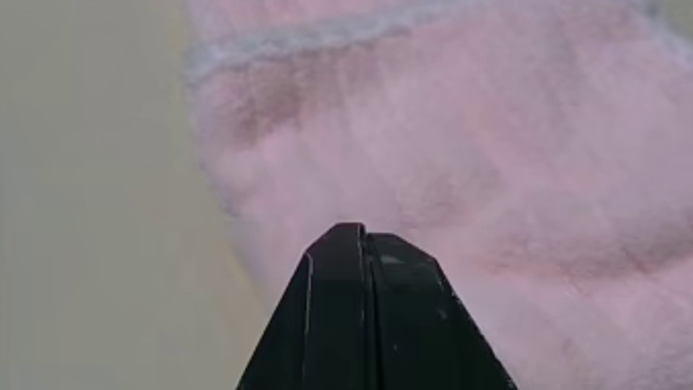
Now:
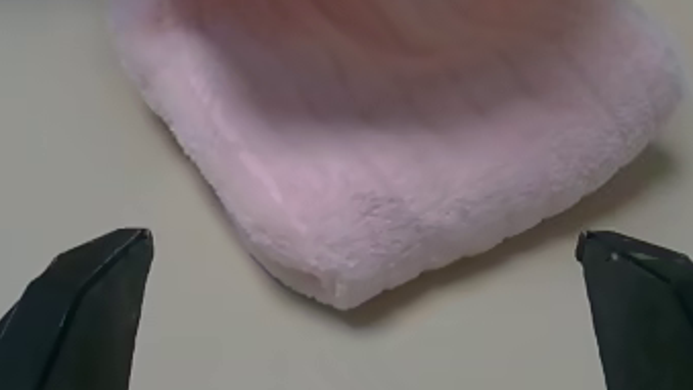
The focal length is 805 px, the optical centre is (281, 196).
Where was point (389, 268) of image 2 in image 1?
hidden
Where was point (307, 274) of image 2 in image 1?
hidden
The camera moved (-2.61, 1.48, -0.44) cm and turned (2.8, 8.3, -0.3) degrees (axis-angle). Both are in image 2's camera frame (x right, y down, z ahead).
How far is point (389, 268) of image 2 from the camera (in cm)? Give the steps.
Match in image 1: hidden, so can't triangulate
Estimated depth ≈ 19.7 cm
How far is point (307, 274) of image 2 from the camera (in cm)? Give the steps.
Match in image 1: hidden, so can't triangulate
Estimated depth ≈ 19.4 cm
